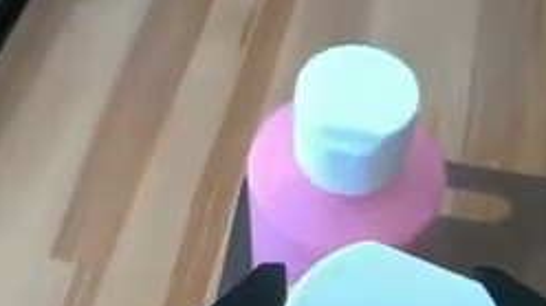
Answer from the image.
What distance is the pink bottle from the camera at (centimetres)? Close to 16.2 cm.
Can I get the width of the white cap near 357,86 (centimetres)? Around 2.7 cm across.
distance the pink bottle near 346,172 and the white cap near 357,86
In centimetres, please. About 1.9 cm, straight-line.
please estimate depth for the white cap near 357,86
In centimetres, please. Somewhere near 15.9 cm.
